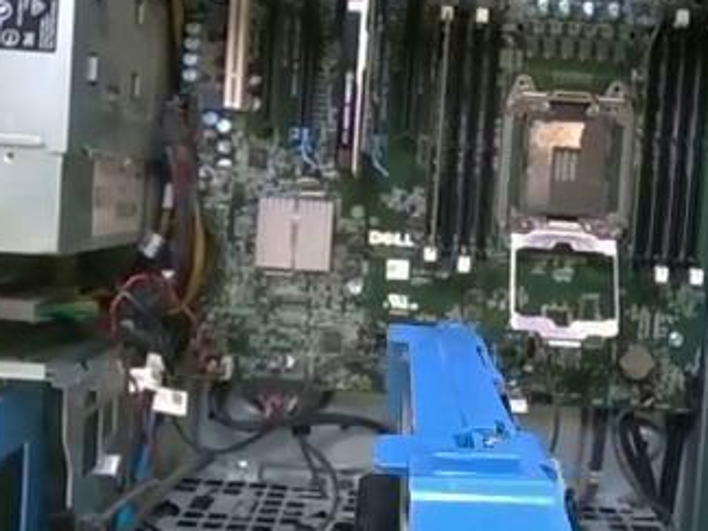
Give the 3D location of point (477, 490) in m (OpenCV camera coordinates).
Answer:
(0.017, 0.030, 0.116)

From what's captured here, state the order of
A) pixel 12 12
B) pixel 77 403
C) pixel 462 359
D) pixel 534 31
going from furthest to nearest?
pixel 534 31 → pixel 77 403 → pixel 12 12 → pixel 462 359

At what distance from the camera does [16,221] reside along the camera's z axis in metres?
0.379

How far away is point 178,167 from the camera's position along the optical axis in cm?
45.0

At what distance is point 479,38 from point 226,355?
24.3 centimetres

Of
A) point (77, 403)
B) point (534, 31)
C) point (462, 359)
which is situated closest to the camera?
point (462, 359)

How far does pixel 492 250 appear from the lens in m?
0.517

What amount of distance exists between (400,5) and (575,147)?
134 mm

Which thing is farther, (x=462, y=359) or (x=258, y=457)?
(x=258, y=457)

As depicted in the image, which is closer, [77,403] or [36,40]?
[36,40]

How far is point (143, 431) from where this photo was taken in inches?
18.75

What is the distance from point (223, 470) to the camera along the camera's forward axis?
1.775 feet

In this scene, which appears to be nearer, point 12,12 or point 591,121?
point 12,12

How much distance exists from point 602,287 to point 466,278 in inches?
3.22

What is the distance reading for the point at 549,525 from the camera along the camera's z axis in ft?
0.361

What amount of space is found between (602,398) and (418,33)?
0.246 meters

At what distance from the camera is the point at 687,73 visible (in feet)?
1.660

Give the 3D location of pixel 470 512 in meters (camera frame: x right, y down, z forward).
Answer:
(0.015, 0.032, 0.112)

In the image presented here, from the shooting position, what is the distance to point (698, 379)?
516 mm

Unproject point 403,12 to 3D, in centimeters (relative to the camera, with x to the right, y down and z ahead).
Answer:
(2.9, -15.0, 50.8)

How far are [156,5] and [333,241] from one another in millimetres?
168

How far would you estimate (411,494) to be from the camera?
0.116 metres

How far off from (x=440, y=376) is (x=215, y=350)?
36.3 centimetres
